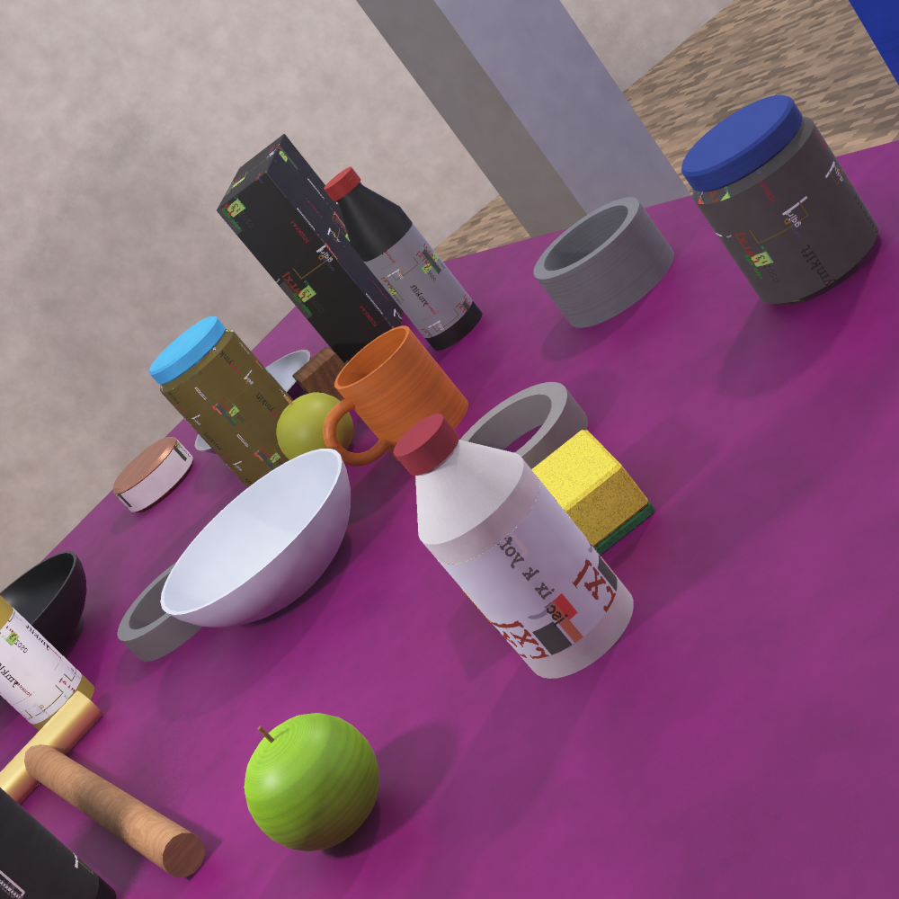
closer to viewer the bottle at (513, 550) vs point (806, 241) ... bottle at (513, 550)
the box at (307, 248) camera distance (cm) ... 127.6
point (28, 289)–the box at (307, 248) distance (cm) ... 279.2
